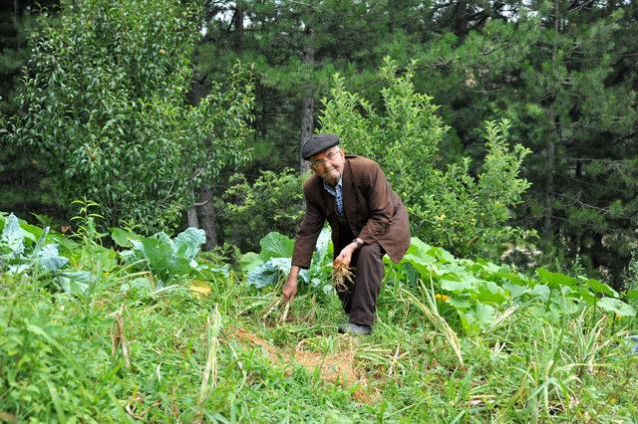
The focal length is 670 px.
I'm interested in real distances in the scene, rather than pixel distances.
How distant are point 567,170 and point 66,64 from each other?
10.1 m

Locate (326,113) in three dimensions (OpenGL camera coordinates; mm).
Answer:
(83, 1087, -7445)

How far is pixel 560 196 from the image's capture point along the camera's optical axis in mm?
12883

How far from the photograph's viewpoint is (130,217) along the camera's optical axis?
662 centimetres

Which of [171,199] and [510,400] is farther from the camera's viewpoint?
[171,199]

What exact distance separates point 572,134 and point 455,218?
6.14 m

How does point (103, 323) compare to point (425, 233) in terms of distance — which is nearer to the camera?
point (103, 323)

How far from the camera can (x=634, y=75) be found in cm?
1244

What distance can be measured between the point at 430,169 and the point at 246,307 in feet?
13.9

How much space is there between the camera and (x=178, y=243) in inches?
190

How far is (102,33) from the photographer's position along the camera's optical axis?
670 cm

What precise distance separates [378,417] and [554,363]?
97cm

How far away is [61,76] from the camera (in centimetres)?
646

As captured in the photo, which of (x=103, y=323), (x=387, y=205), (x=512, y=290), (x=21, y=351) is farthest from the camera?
(x=512, y=290)

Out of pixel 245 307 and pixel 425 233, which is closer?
pixel 245 307

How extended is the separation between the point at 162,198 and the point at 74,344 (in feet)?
15.3

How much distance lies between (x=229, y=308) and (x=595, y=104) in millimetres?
9338

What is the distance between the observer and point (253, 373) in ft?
9.91

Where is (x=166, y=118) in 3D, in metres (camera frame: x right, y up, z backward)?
(-1.51, 0.93, -6.70)

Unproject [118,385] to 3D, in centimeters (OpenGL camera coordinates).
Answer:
(-74, -64, -248)

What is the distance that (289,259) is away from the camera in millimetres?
4719

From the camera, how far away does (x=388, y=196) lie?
162 inches

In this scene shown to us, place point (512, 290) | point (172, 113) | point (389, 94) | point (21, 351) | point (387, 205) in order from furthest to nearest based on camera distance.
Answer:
1. point (389, 94)
2. point (172, 113)
3. point (512, 290)
4. point (387, 205)
5. point (21, 351)
